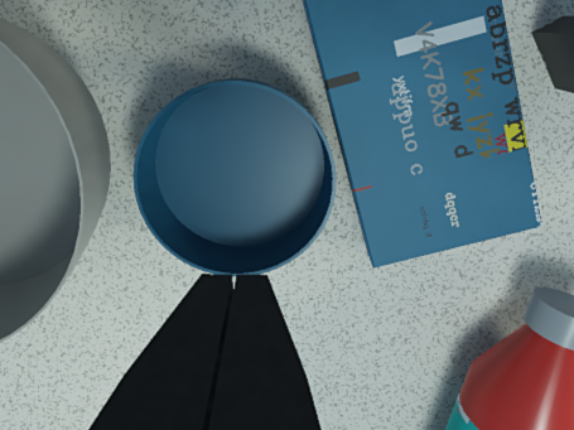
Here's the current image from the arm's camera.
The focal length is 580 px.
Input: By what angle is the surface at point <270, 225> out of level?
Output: 0°
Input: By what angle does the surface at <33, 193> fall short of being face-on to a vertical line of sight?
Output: 0°
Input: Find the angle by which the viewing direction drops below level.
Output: 71°
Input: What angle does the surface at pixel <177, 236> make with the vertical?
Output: 4°
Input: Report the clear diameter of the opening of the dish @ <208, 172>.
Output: 78mm
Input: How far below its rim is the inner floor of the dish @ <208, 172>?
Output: 25mm
